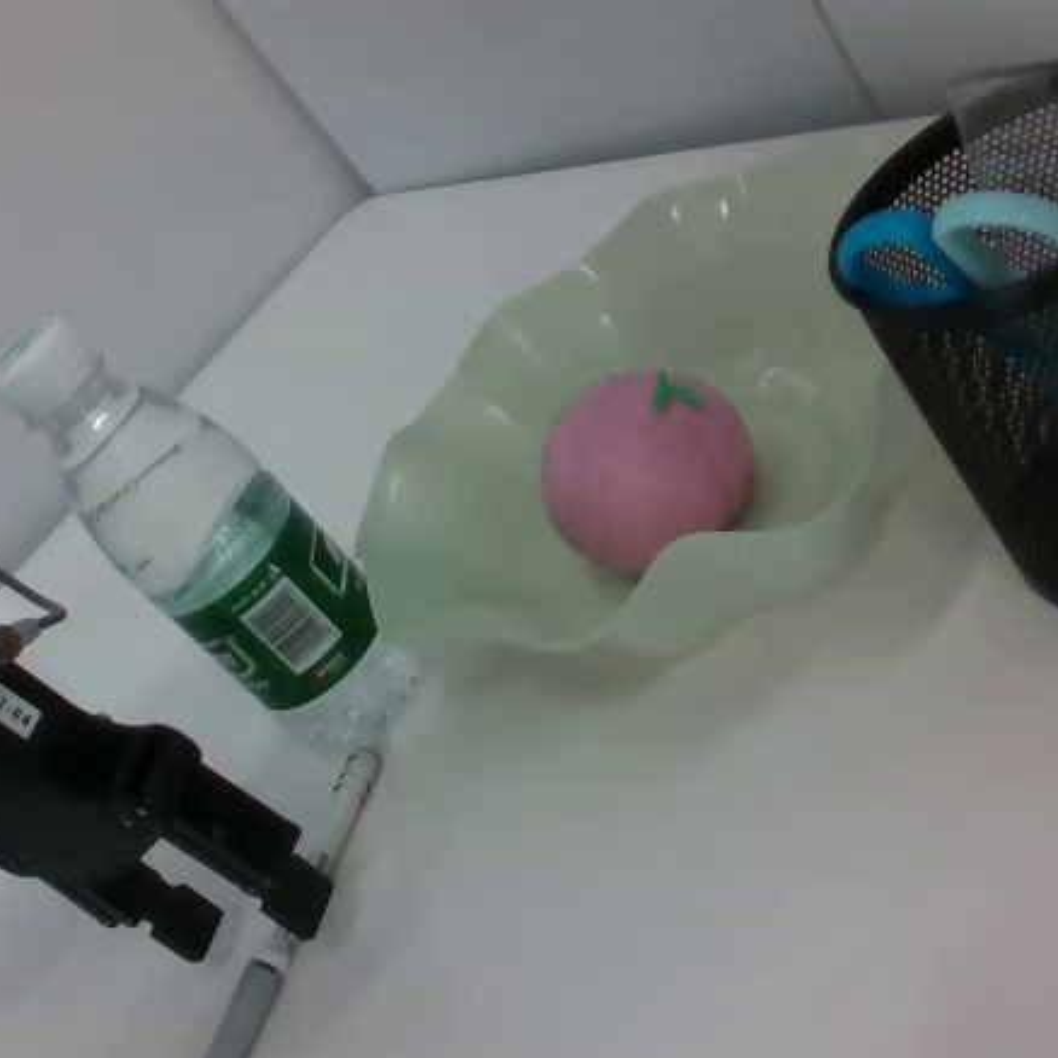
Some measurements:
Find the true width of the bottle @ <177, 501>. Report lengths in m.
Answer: About 0.057 m.
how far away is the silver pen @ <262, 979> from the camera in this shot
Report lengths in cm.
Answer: About 44.9 cm.
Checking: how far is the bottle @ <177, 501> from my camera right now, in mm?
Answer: About 466 mm.
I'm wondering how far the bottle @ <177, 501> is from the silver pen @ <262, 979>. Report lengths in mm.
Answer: About 151 mm.
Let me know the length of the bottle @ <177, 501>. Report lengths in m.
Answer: About 0.179 m.
